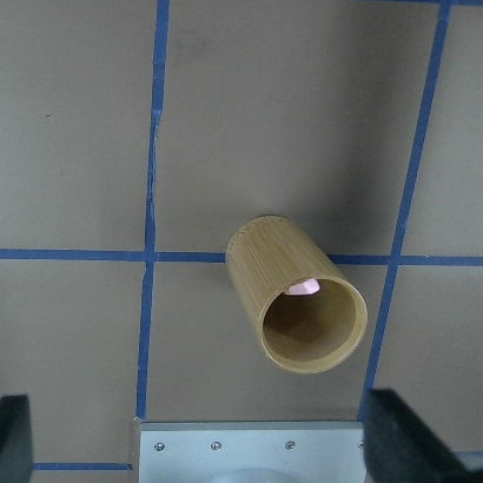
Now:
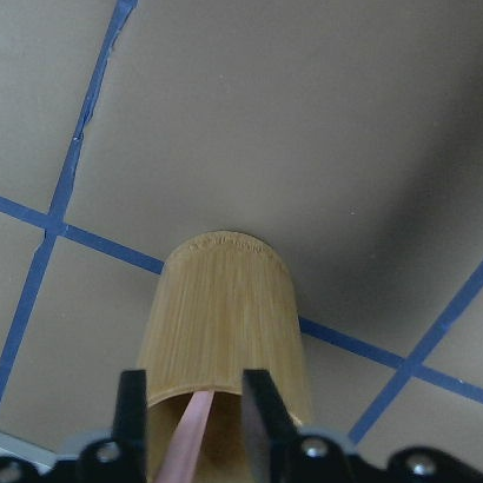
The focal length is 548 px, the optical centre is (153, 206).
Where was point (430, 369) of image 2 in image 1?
[406, 256]
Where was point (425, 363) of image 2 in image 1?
[402, 253]
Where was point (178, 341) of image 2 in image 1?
[265, 273]
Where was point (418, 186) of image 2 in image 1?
[353, 150]
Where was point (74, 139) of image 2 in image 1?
[148, 198]
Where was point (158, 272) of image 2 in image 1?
[223, 261]
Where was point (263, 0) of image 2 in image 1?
[231, 82]
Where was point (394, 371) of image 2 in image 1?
[386, 266]
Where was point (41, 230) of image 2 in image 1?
[143, 262]
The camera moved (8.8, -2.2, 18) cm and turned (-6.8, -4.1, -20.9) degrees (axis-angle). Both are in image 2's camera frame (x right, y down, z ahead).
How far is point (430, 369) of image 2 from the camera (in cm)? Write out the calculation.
Match in image 1: (406, 256)
Lens distortion: small
Without the rotation = (406, 256) rotated by (6.8, 4.1, 20.9) degrees = (427, 289)
Disparity in y = 289 - 369 = -80 px
Pixels from centre = 289 - 206 = 83 px
Depth = (focal length * move down - pixels from centre * move ahead) / disparity = (548 * (-2.2) - 83 * 18) / (-80) = (-1205.6 - 1494) / (-80) = -2699.6 / (-80) = 33.7 cm
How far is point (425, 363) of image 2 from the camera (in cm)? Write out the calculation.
Match in image 1: (402, 253)
Lens distortion: small
Without the rotation = (402, 253) rotated by (6.8, 4.1, 20.9) degrees = (424, 284)
Disparity in y = 284 - 363 = -79 px
Pixels from centre = 284 - 206 = 78 px
Depth = (focal length * move down - pixels from centre * move ahead) / disparity = (548 * (-2.2) - 78 * 18) / (-79) = (-1205.6 - 1404) / (-79) = -2609.6 / (-79) = 33.0 cm
